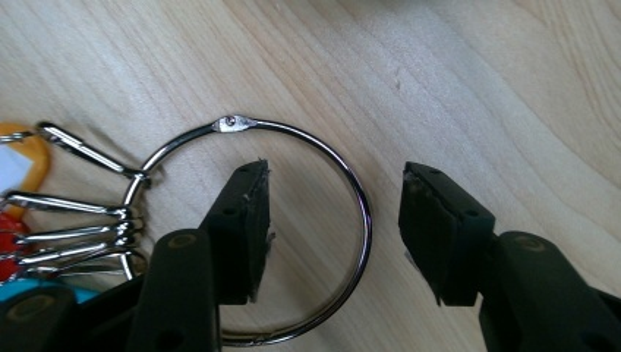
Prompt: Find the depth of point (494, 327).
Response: Maybe 6.4 centimeters.

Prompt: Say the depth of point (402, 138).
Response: Roughly 11.9 centimeters.

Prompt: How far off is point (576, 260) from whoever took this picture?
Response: That's 13.1 centimeters.

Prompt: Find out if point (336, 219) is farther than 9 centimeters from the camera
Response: yep

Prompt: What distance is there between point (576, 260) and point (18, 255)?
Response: About 21.1 centimeters, straight-line.

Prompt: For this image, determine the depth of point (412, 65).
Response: Roughly 11.4 centimeters.

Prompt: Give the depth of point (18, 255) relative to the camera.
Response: Somewhere near 10.8 centimeters.

